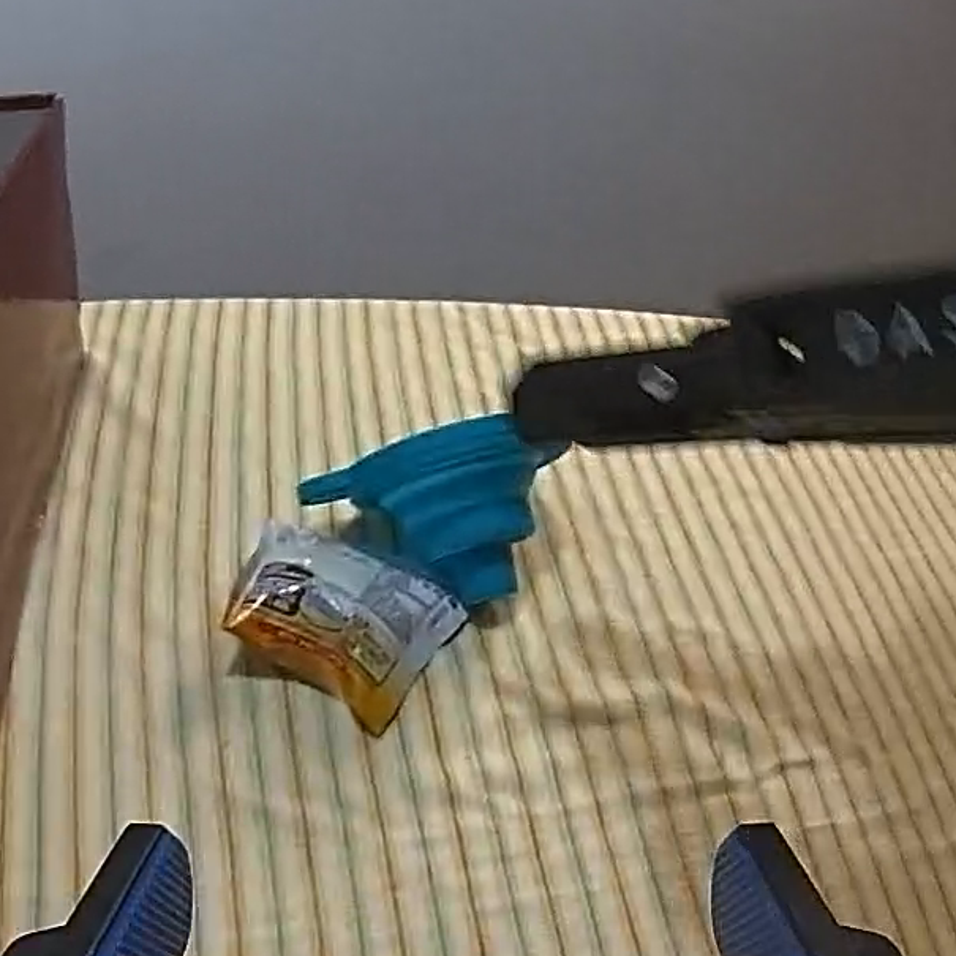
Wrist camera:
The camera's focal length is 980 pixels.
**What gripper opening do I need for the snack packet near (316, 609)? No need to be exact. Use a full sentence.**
To fit around the snack packet near (316, 609), the fingers should spread 0.05 m.

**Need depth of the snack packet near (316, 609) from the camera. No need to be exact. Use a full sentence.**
The snack packet near (316, 609) has a depth from the camera of 0.24 m.

